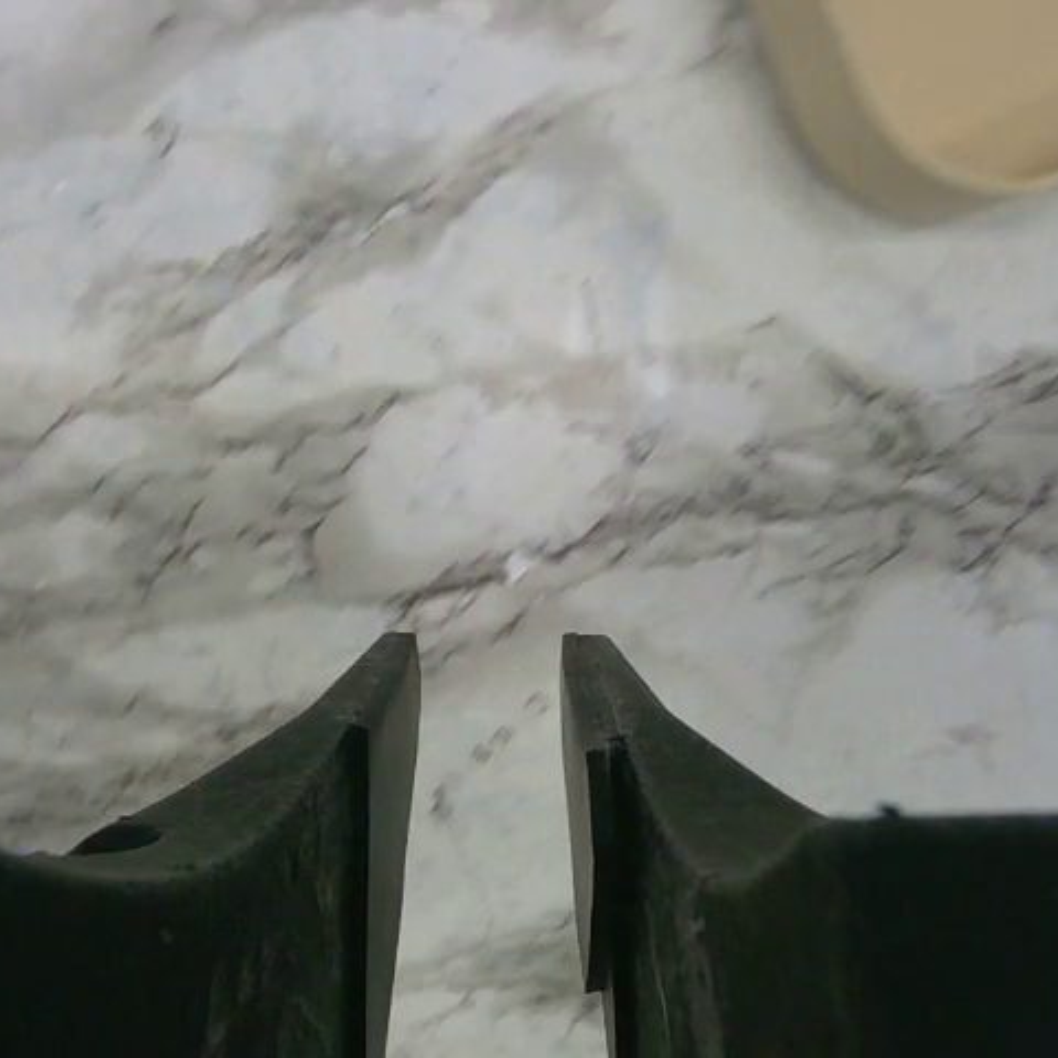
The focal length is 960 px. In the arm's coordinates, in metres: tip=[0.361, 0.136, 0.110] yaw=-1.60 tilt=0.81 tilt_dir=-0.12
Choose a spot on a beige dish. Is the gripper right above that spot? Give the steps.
Beige dish: pixel (959, 100)
Going straight down, the gripper lands at: (469, 581)
Gap right in the image ~ 0.124 m
Gap up in the image ~ 0.122 m
Image right, in the arm's axes = (cos(yaw), sin(yaw)) = (cos(-1.60), sin(-1.60)) = (-0.029, -1.000)
Image up, in the arm's axes = (-sin(yaw), cos(yaw)) = (1.000, -0.029)
Move = gap right * image right + gap up * image up = 0.124 * (-0.029, -1.000) + 0.122 * (1.000, -0.029) = (0.118, -0.128) m
New position = tip + move = (0.361, 0.136) + (0.118, -0.128) = (0.479, 0.008) m
Length of the move = sqrt(0.118**2 + (-0.128)**2) = 0.174 m
Lined up (within 0.02 m)? 0.174 >= 0.02, so no
